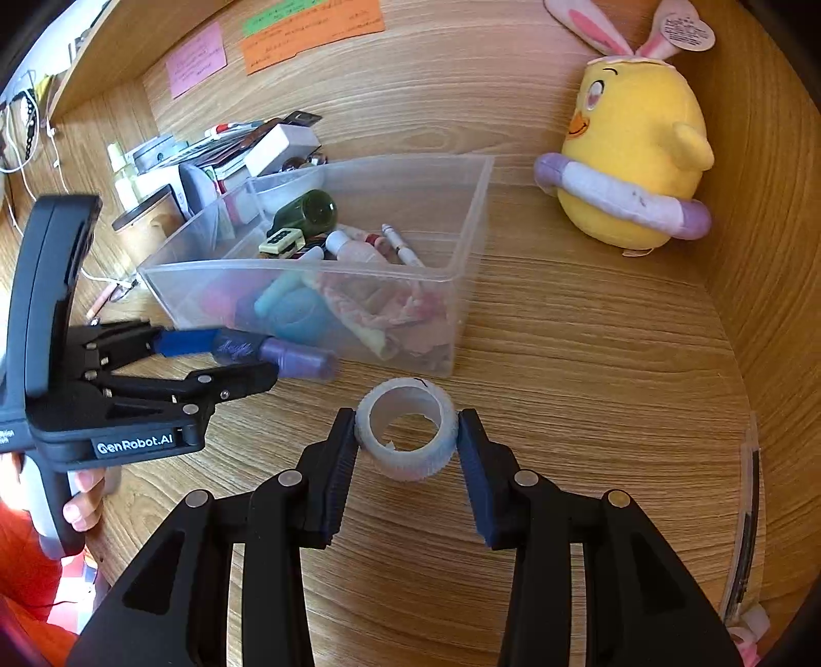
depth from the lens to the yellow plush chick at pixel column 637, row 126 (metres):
0.130
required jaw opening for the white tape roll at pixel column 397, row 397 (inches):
1.4
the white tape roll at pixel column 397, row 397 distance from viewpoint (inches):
4.9
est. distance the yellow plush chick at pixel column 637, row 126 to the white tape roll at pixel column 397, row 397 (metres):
0.228
